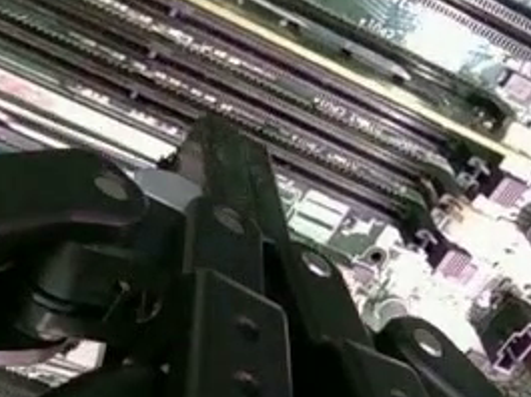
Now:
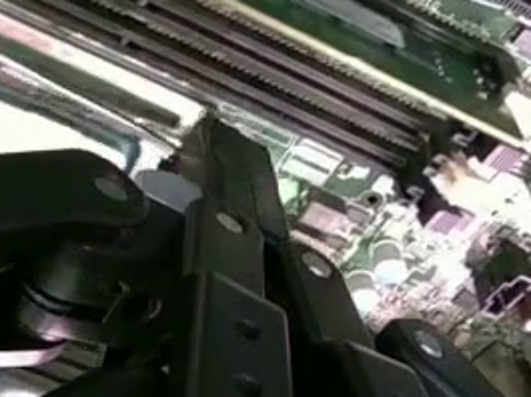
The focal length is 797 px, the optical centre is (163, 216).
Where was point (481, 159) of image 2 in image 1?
[487, 195]
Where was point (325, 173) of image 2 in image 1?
[329, 229]
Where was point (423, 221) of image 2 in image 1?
[433, 264]
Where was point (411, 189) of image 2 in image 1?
[419, 232]
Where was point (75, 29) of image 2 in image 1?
[84, 84]
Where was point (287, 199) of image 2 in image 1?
hidden
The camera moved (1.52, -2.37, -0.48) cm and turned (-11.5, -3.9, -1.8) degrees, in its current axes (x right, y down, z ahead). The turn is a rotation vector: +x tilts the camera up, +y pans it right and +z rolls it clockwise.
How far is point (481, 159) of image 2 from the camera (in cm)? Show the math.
In image 1: (487, 195)
Lens distortion: small
Corrected for the turn = (487, 195) rotated by (11.5, 3.9, 1.8) degrees = (565, 40)
Shift in y = 40 − 159 = -119 px
Pixels from centre = 40 − 216 = -176 px
Depth = (focal length × move down − pixels from centre × move ahead) / shift = (797 × (-2.37) − (-176) × (-0.48)) / (-119) = (-1888.89 − 84.48) / (-119) = -1973.37 / (-119) = 16.6 cm
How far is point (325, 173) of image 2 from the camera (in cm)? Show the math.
In image 1: (329, 229)
Lens distortion: small
Corrected for the turn = (329, 229) rotated by (11.5, 3.9, 1.8) degrees = (392, 72)
Shift in y = 72 − 173 = -101 px
Pixels from centre = 72 − 216 = -144 px
Depth = (focal length × move down − pixels from centre × move ahead) / shift = (797 × (-2.37) − (-144) × (-0.48)) / (-101) = (-1888.89 − 69.12) / (-101) = -1958.01 / (-101) = 19.4 cm
